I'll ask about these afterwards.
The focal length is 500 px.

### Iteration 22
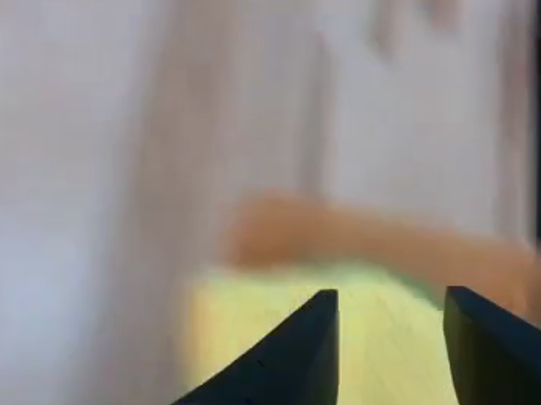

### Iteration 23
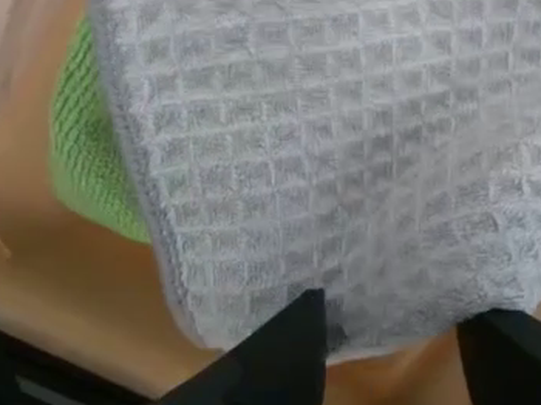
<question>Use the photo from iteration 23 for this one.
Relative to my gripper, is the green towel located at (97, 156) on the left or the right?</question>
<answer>I'm going with left.</answer>
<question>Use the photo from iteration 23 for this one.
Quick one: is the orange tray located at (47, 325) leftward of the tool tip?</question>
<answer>yes</answer>
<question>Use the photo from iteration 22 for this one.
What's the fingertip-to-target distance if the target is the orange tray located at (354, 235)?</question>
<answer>161 millimeters, roughly.</answer>
